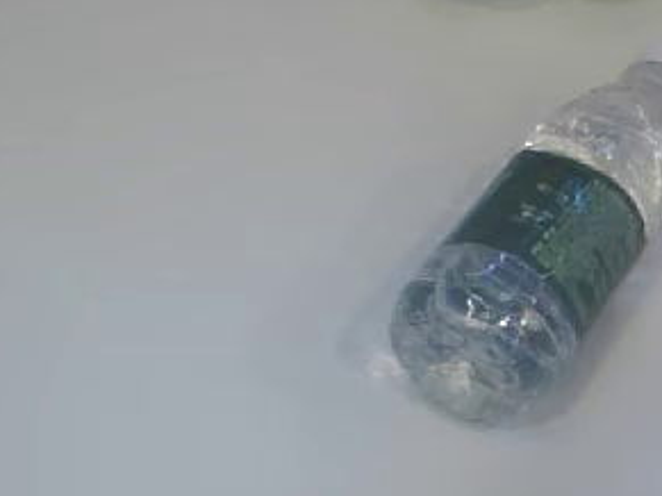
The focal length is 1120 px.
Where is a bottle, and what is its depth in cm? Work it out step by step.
Location: (494, 315)
Endpoints: (492, 185), (615, 286)
Size in the image = sqrt((615 - 492)^2 + (286 - 185)^2) = 159 px
Real size: about 5.4 cm
Depth = focal length * real size / size in the image = 1120 * 5.4 / 159 = 38.0 cm
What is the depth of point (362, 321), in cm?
42.0
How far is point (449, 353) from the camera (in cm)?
36.4
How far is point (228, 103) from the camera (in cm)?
49.3
